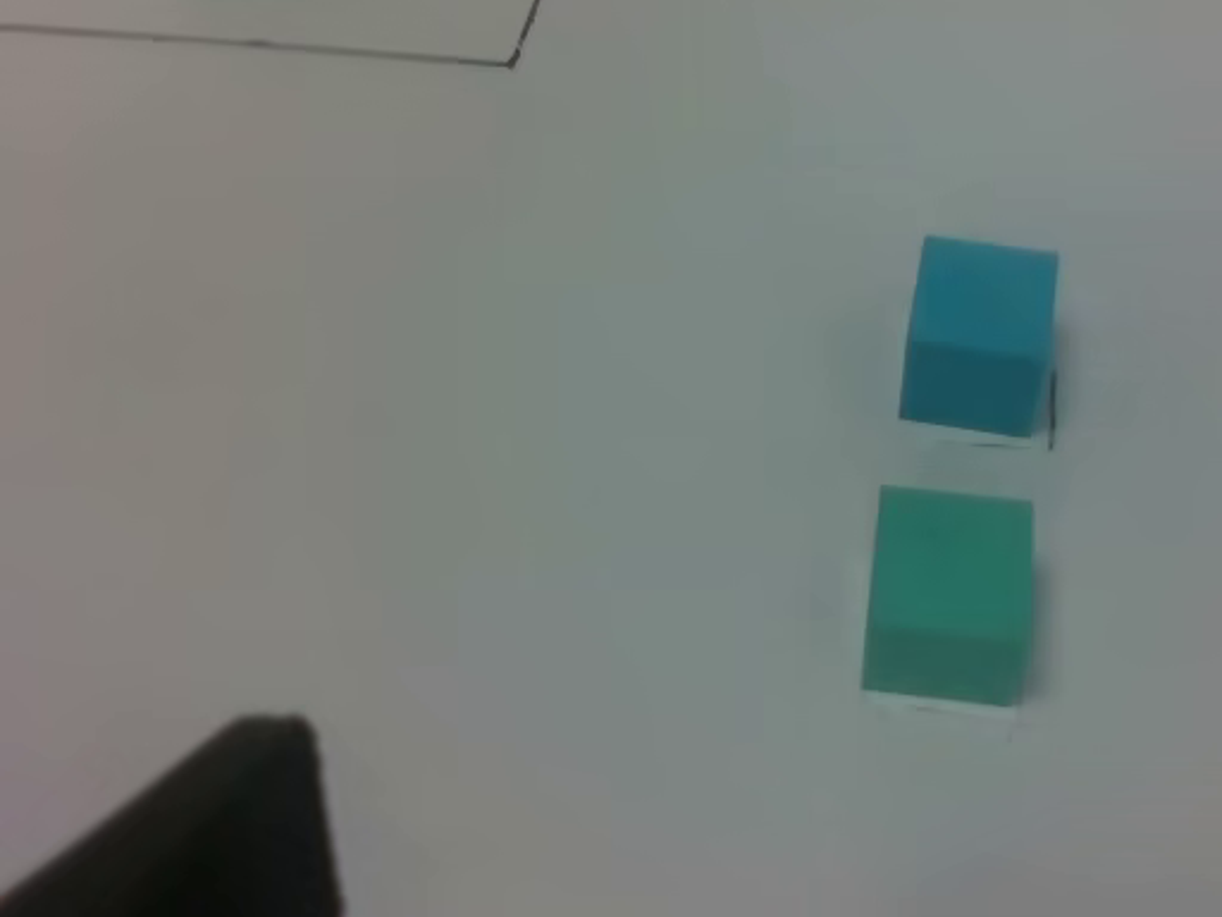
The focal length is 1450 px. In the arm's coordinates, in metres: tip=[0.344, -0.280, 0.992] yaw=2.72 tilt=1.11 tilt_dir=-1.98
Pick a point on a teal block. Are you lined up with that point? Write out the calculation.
Teal block: pixel (953, 591)
Spot straight below the gripper: below the image
Error right in the image ≈ 0.044 m
Error up in the image ≈ 0.143 m
Image right, in the arm's axes = (cos(yaw), sin(yaw)) = (cos(2.72), sin(2.72)) = (-0.912, 0.409)
Image up, in the arm's axes = (-sin(yaw), cos(yaw)) = (-0.409, -0.912)
Move = error right · image right + error up · image up = 0.044 · (-0.912, 0.409) + 0.143 · (-0.409, -0.912) = (-0.099, -0.112) m
Target = tip + move = (0.344, -0.280) + (-0.099, -0.112) = (0.245, -0.392) m
Distance to move = √((-0.099)² + (-0.112)²) = 0.149 m
Lined up (within 0.02 m)? 0.149 ≥ 0.02, so no
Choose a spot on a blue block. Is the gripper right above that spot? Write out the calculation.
Blue block: pixel (982, 333)
Spot straight below the gripper: below the image
Error right in the image ≈ 0.061 m
Error up in the image ≈ 0.226 m
Image right, in the arm's axes = (cos(yaw), sin(yaw)) = (cos(2.72), sin(2.72)) = (-0.912, 0.409)
Image up, in the arm's axes = (-sin(yaw), cos(yaw)) = (-0.409, -0.912)
Move = error right · image right + error up · image up = 0.061 · (-0.912, 0.409) + 0.226 · (-0.409, -0.912) = (-0.148, -0.181) m
Target = tip + move = (0.344, -0.280) + (-0.148, -0.181) = (0.196, -0.461) m
Distance to move = √((-0.148)² + (-0.181)²) = 0.234 m
Lined up (within 0.02 m)? 0.234 ≥ 0.02, so no
